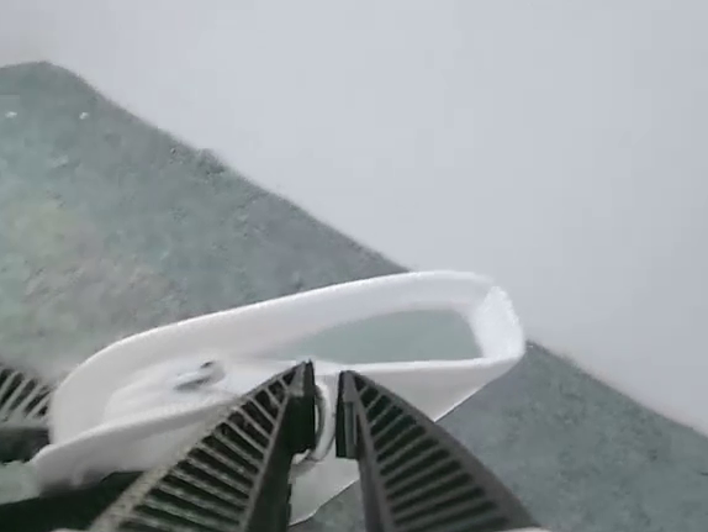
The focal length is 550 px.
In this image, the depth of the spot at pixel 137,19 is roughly 20 inches.
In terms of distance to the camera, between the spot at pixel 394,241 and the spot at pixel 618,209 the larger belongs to the spot at pixel 394,241.
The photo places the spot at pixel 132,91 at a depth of 22 inches.
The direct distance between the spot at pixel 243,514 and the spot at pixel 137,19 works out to 21 inches.
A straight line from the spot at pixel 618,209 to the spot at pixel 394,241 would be 7 inches long.
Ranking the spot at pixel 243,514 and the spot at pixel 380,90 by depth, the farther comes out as the spot at pixel 380,90.
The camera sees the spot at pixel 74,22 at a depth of 22 inches.
